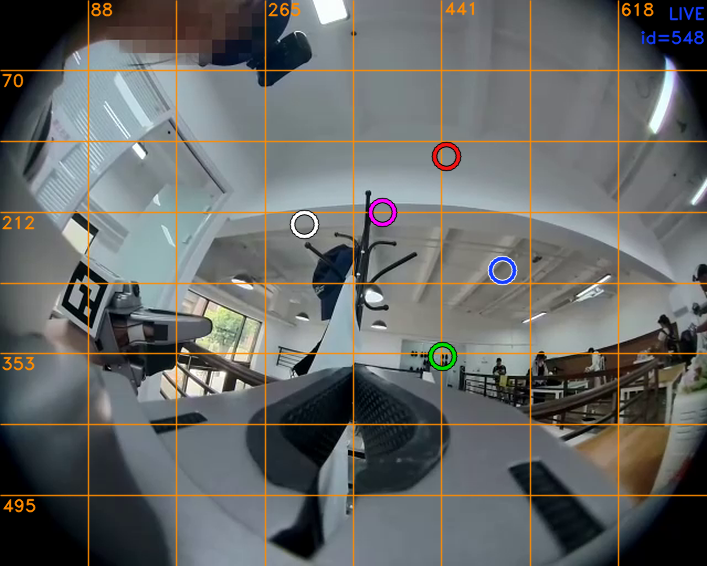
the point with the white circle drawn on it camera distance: 1.3 m
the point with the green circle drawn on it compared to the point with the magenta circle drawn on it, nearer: the point with the magenta circle drawn on it
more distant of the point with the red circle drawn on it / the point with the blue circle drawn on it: the point with the blue circle drawn on it
